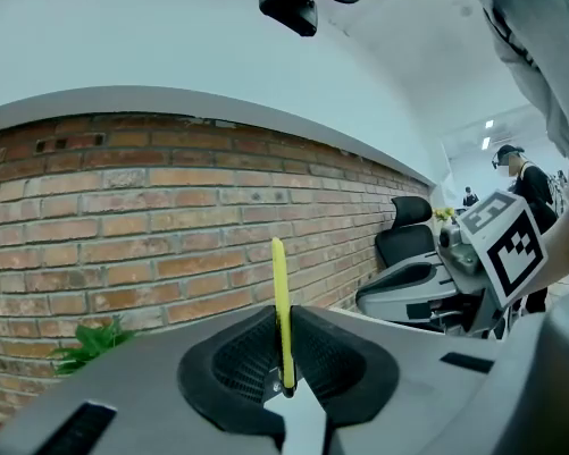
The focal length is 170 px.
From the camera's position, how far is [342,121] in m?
0.628

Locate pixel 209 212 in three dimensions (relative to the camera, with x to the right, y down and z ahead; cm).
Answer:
(-21.1, -4.1, 45.9)

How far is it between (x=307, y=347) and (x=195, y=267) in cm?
41.9

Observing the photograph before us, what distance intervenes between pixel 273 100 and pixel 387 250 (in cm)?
94.1

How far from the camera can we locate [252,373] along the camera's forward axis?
0.078 meters

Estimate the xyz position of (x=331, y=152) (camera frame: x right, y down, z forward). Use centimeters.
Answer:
(23.0, -37.0, 79.1)

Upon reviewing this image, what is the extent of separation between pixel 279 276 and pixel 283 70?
68.5 cm

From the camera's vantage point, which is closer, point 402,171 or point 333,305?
point 333,305

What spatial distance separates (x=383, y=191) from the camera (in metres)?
1.081

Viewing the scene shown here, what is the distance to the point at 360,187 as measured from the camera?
90.7cm

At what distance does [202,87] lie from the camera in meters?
0.326

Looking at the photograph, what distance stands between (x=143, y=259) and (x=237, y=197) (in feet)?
1.022

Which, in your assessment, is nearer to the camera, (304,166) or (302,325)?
(302,325)

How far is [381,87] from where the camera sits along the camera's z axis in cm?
104.8

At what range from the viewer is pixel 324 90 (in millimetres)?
588

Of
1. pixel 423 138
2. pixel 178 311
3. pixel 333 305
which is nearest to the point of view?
pixel 178 311

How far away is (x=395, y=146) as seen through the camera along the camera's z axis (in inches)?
38.47

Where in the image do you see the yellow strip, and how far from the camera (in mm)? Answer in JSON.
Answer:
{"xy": [282, 309], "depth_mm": 102}
